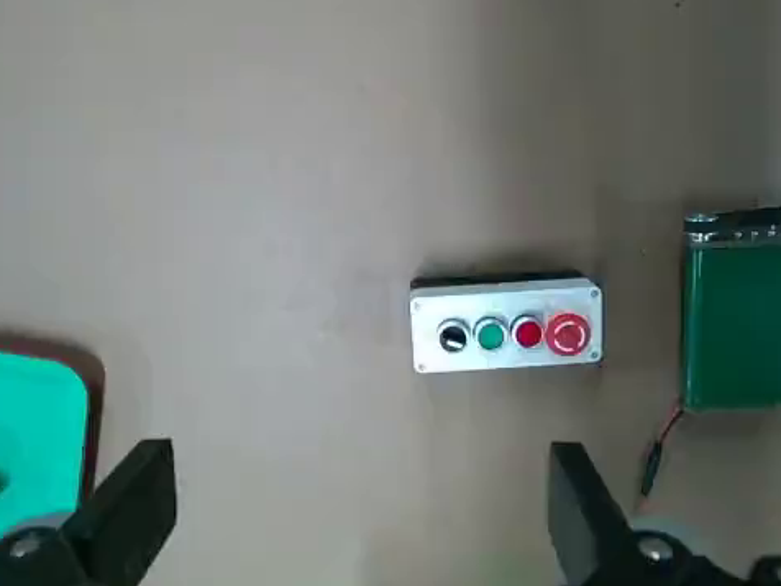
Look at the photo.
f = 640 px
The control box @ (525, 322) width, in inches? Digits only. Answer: 3.1
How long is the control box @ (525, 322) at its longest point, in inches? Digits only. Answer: 6.7
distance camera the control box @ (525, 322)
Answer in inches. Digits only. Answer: 22.0
